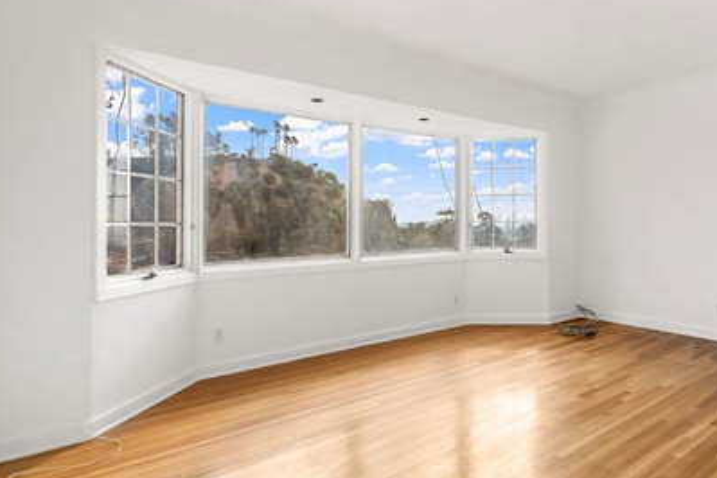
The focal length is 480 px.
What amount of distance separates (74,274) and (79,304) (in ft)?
0.55

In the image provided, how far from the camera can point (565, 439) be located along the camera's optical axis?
2.52 meters

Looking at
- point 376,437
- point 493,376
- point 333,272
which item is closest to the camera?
point 376,437

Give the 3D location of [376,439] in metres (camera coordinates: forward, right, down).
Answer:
(2.72, 0.12, 1.09)

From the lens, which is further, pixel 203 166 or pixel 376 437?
pixel 203 166

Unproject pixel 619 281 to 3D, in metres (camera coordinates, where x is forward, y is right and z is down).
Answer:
(5.00, 2.93, 0.47)

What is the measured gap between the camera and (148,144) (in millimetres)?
3577

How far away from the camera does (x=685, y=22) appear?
300 centimetres

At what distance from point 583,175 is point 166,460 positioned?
484cm

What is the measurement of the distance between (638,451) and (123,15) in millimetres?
3708

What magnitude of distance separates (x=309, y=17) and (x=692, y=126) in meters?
3.79

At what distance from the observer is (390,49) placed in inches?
154

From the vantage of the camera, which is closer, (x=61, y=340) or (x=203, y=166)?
(x=61, y=340)

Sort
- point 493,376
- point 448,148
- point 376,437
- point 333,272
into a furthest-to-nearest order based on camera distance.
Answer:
point 448,148, point 333,272, point 493,376, point 376,437

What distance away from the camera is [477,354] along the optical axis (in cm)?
413

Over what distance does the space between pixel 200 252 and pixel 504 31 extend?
9.35 ft

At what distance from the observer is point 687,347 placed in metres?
4.02

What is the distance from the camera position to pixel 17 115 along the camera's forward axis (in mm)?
2750

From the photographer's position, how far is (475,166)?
211 inches

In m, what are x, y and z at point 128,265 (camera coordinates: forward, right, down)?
(3.44, -1.44, 0.16)

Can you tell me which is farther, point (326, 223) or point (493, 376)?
point (326, 223)

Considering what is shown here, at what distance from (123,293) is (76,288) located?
287 millimetres

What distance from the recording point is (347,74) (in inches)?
147
